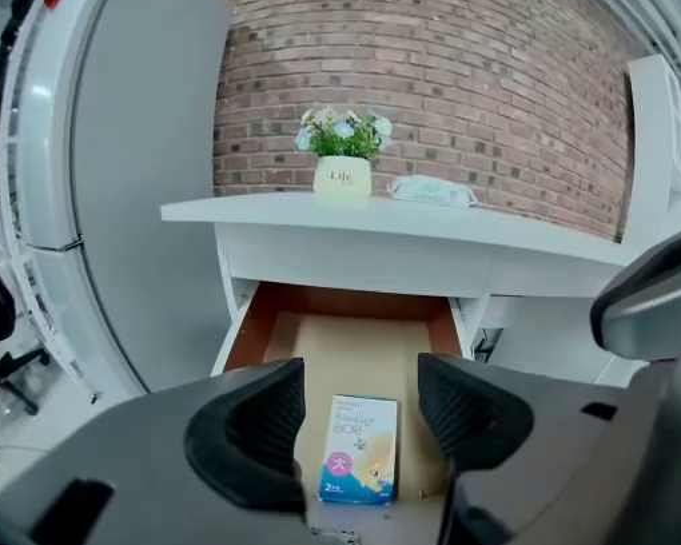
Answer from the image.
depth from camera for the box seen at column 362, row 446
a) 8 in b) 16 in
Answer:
a) 8 in
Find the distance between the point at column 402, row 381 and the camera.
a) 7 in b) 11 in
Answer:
b) 11 in
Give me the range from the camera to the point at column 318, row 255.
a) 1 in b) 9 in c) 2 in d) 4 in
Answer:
b) 9 in
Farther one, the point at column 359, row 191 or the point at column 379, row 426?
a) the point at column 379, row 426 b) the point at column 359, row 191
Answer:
b) the point at column 359, row 191
